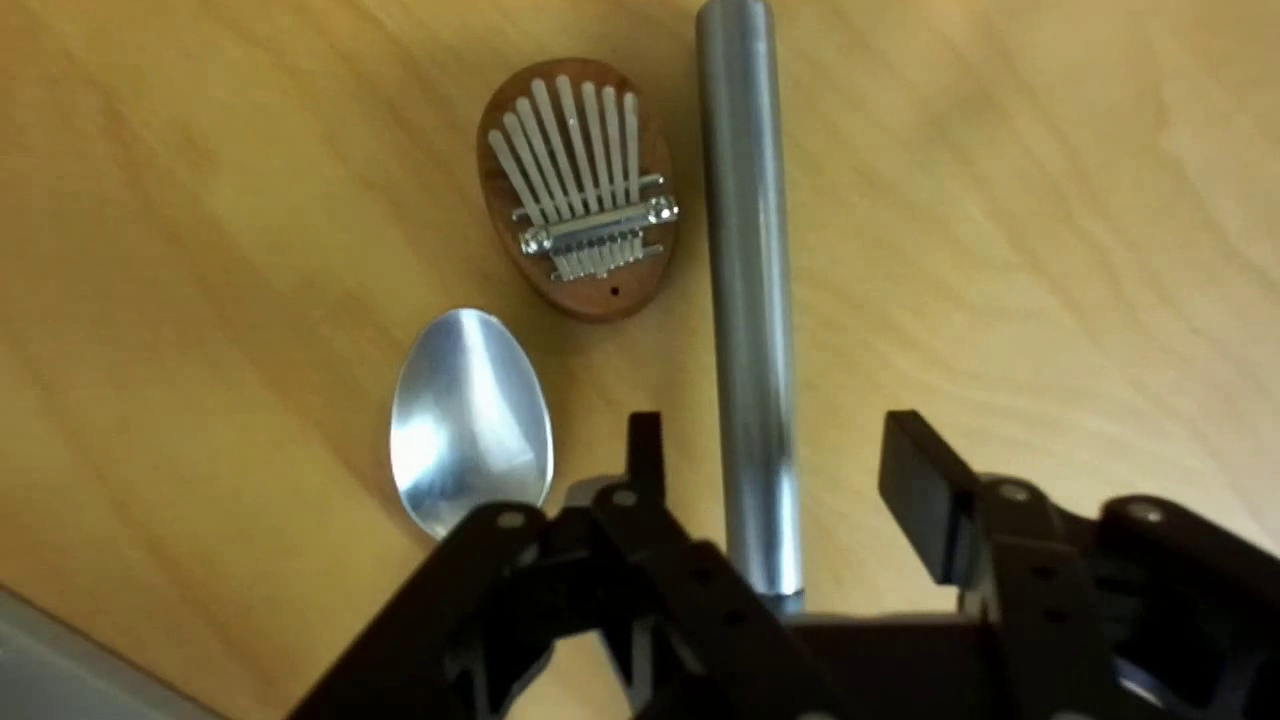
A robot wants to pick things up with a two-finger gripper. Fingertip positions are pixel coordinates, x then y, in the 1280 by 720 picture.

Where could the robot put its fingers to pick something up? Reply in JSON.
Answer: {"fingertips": [[304, 476], [619, 358]]}

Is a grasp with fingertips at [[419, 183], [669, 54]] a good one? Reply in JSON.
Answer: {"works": true}

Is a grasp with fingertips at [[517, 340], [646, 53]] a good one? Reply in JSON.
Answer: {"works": false, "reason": "blocked"}

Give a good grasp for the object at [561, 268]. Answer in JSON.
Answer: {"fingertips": [[444, 211], [709, 184]]}

